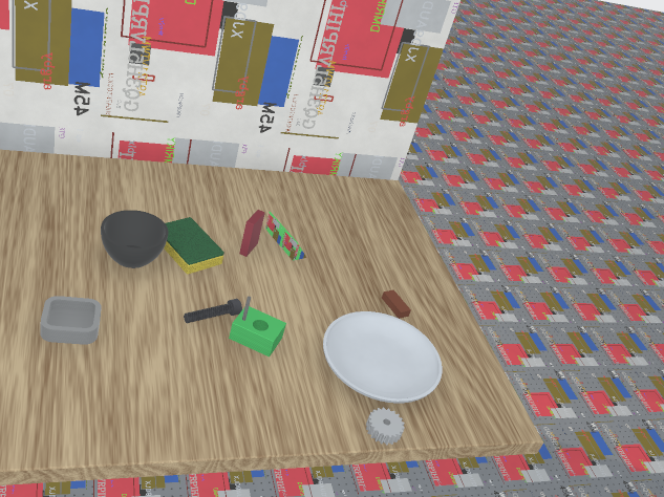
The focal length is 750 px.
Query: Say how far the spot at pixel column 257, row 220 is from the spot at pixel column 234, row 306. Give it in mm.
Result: 178
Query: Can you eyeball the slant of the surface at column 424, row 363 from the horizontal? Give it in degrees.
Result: 20
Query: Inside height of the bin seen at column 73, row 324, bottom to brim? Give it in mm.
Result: 17
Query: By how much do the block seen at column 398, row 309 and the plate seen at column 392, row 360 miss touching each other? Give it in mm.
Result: 26
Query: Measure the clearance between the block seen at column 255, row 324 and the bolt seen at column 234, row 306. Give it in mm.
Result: 7
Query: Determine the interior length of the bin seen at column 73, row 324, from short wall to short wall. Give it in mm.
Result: 62
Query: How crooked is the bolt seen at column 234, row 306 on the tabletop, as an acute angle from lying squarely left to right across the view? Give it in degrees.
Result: 33
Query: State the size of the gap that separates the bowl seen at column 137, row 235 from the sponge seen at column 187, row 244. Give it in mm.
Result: 10
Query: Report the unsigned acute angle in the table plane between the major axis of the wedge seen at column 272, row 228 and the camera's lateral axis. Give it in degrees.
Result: 55
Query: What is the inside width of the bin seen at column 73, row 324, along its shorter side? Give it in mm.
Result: 54
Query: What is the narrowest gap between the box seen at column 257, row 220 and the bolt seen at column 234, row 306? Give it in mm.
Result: 133
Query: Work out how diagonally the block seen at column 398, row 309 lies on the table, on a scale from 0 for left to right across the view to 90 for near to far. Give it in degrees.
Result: 59
